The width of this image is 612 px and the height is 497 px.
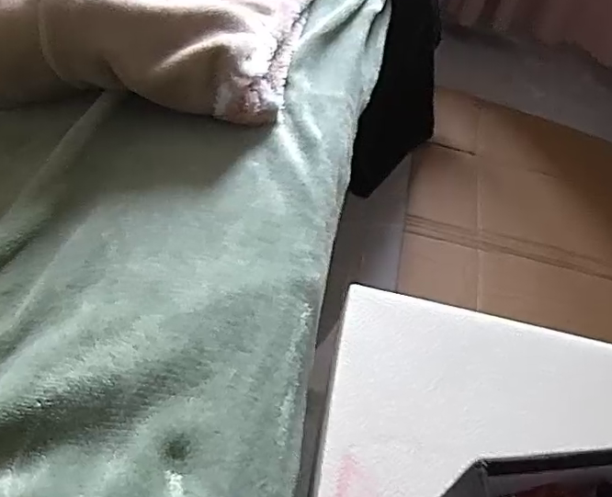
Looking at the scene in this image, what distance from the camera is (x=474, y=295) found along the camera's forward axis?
86.0 centimetres

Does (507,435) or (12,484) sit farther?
(507,435)

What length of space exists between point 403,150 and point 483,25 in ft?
2.247

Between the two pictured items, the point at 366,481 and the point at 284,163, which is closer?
the point at 366,481

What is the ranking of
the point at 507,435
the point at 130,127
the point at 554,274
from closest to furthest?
1. the point at 507,435
2. the point at 130,127
3. the point at 554,274

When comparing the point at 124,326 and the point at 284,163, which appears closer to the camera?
the point at 124,326

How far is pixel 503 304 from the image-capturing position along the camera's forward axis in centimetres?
85.2

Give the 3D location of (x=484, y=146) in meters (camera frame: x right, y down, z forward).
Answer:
(0.365, -0.223, 1.140)

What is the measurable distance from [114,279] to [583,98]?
1.457 m

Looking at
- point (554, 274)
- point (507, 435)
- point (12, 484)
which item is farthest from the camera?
point (554, 274)

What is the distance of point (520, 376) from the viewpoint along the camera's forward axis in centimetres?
24.5

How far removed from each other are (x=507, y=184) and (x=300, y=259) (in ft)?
2.895

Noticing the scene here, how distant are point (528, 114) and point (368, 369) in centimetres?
120.3

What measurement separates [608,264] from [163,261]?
923mm

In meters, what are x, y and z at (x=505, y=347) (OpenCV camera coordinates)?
(0.095, 0.047, 0.255)

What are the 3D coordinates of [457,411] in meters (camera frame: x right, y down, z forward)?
(0.064, 0.070, 0.230)

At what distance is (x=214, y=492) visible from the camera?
198 millimetres

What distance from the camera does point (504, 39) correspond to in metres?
1.531

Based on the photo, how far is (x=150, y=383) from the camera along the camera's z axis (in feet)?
0.730

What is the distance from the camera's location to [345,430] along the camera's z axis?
0.219m

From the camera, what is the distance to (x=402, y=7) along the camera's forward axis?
724 millimetres

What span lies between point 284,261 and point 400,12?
22.40 inches

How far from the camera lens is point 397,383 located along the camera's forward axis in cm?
23.6
